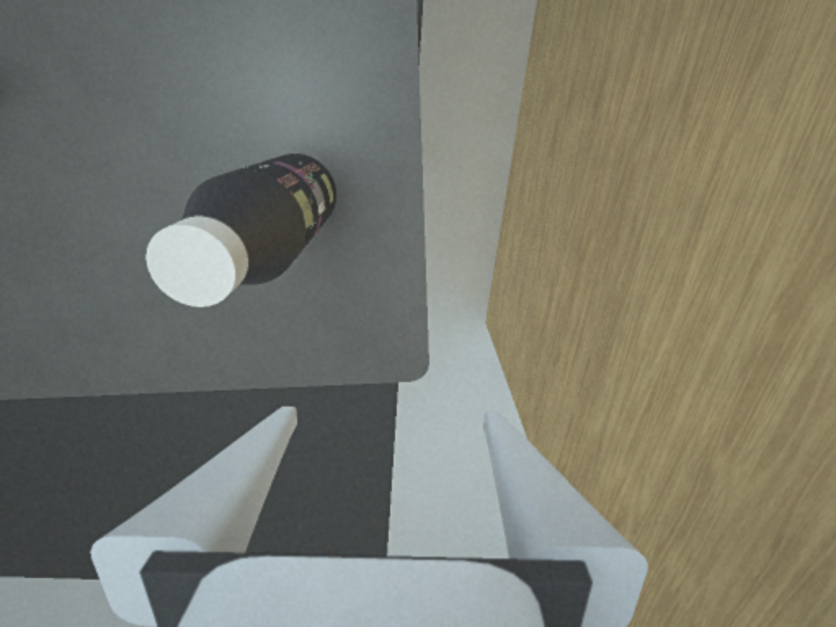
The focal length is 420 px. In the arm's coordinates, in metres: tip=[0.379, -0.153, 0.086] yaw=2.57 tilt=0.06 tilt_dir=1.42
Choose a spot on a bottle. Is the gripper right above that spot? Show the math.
Bottle: pixel (242, 229)
Going straight down, the gripper lands at: (400, 271)
Error right in the picture ~ -0.057 m
Error up in the picture ~ 0.066 m
Picture right, in the arm's axes = (cos(yaw), sin(yaw)) = (cos(2.57), sin(2.57)) = (-0.841, 0.541)
Picture up, in the arm's axes = (-sin(yaw), cos(yaw)) = (-0.541, -0.841)
Move = error right * picture right + error up * picture up = -0.057 * (-0.841, 0.541) + 0.066 * (-0.541, -0.841) = (0.012, -0.086) m
Goal = tip + move = (0.379, -0.153) + (0.012, -0.086) = (0.391, -0.239) m
Distance to move = sqrt(0.012**2 + (-0.086)**2) = 0.087 m
Lined up (within 0.02 m)? 0.087 >= 0.02, so no
